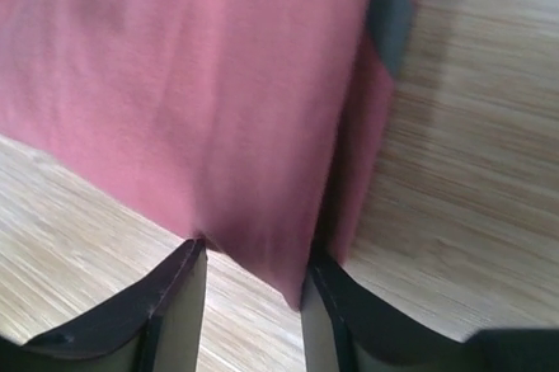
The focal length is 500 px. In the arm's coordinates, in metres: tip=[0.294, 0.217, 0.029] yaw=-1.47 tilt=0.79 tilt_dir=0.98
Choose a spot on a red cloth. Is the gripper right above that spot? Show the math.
Red cloth: at (161, 37)
Going straight down, the gripper lands at: (249, 249)
Offset right in the image ≈ -0.032 m
Offset up in the image ≈ 0.060 m
Image right, in the arm's axes = (cos(yaw), sin(yaw)) = (cos(-1.47), sin(-1.47)) = (0.101, -0.995)
Image up, in the arm's axes = (-sin(yaw), cos(yaw)) = (0.995, 0.101)
Move = offset right × image right + offset up × image up = -0.032 × (0.101, -0.995) + 0.060 × (0.995, 0.101) = (0.056, 0.038) m
Goal = tip + move = (0.294, 0.217) + (0.056, 0.038) = (0.350, 0.255) m
Distance to move = √(0.056² + 0.038²) = 0.068 m
Lined up (within 0.02 m)? 0.068 ≥ 0.02, so no
